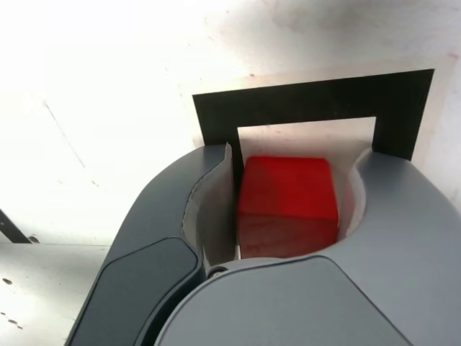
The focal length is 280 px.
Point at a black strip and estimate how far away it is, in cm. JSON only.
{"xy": [392, 97], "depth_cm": 11.4}
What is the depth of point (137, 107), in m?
0.135
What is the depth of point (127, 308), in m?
0.061
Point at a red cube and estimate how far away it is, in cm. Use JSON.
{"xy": [287, 209], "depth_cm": 11.4}
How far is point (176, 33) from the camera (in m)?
0.112
